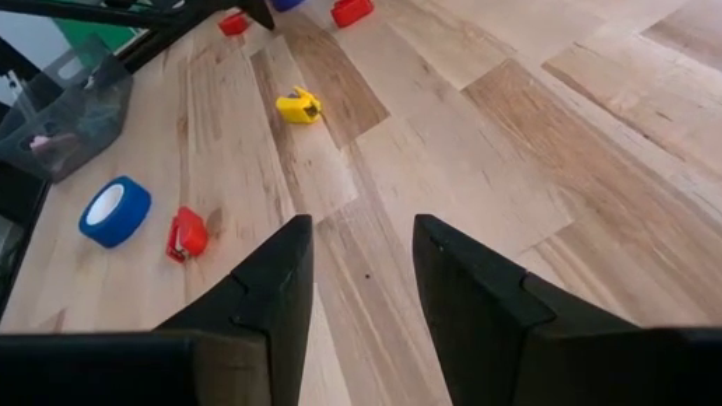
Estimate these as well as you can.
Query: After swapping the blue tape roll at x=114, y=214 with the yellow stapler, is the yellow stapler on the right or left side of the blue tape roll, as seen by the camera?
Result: left
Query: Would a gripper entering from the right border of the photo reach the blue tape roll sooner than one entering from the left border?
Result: no
